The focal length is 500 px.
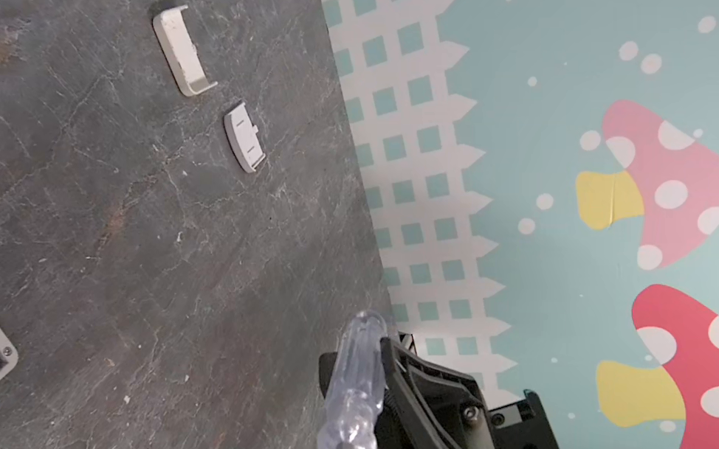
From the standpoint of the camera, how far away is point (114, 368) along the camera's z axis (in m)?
0.280

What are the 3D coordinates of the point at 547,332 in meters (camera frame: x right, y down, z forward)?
(0.265, 0.148, 0.722)

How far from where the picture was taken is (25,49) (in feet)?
0.876

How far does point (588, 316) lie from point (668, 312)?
0.090m

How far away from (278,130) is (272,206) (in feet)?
0.254

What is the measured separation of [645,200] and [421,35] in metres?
0.331

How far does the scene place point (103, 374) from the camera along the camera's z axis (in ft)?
0.893

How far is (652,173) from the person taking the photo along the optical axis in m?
0.629

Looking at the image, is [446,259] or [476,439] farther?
[446,259]

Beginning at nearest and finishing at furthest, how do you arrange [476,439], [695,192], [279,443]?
1. [476,439]
2. [279,443]
3. [695,192]

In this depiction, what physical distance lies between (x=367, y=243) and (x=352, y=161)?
0.343ft

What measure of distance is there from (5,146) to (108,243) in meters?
0.073

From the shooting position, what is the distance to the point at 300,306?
0.494 metres

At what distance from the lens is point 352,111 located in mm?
728

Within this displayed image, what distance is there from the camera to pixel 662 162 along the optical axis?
0.623 metres

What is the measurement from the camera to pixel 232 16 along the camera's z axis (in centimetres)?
46.0

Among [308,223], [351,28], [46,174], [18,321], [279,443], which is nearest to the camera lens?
[18,321]

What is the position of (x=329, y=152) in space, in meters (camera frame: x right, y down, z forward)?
(-0.038, -0.078, 0.609)

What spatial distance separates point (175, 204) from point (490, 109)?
0.448 meters

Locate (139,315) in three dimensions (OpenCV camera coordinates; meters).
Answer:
(-0.143, 0.055, 0.304)

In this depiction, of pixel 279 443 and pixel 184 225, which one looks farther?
pixel 279 443

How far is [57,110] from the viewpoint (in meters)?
0.278

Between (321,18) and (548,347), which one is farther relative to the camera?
(548,347)
